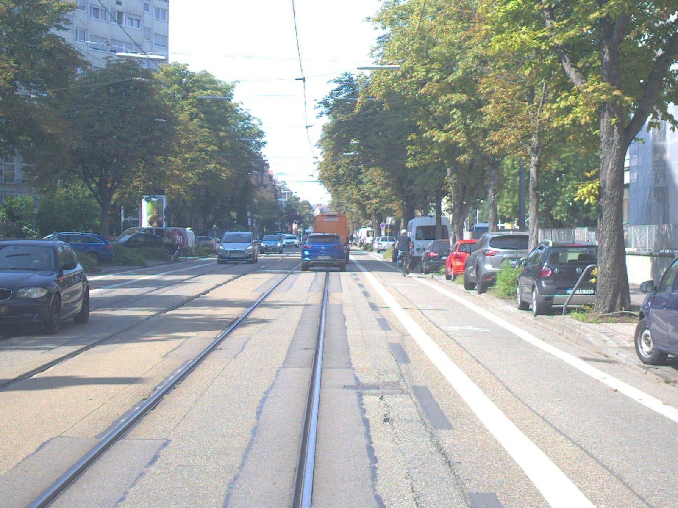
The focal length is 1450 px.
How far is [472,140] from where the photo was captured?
44.8 metres

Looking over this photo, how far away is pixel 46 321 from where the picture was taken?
847 inches

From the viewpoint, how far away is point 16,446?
10435 millimetres

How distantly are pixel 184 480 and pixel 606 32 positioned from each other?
18.1m

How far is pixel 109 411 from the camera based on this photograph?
1273 centimetres

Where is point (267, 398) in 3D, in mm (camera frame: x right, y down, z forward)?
(-679, 1374, 13832)

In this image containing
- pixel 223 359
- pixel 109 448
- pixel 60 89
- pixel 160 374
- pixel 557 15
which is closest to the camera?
pixel 109 448

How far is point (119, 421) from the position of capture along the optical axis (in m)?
12.0

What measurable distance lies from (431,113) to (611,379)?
3804cm

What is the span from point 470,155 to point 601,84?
28.6 meters

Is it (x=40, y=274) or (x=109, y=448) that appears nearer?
(x=109, y=448)

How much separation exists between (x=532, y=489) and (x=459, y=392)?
5.80m

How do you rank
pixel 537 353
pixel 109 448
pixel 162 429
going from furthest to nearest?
pixel 537 353 > pixel 162 429 > pixel 109 448

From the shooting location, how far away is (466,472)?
9591 mm

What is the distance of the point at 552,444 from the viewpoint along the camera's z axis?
11.1m

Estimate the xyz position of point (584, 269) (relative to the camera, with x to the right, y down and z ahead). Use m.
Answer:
(4.82, 0.29, 28.46)

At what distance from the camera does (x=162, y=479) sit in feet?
30.0

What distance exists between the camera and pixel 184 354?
18690 mm

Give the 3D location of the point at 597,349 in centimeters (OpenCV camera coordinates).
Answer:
(386, 141, 2170)

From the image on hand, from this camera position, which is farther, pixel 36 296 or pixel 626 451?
pixel 36 296

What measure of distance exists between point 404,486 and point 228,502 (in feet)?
3.90

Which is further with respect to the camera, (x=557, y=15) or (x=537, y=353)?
(x=557, y=15)

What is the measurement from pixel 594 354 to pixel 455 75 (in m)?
24.2
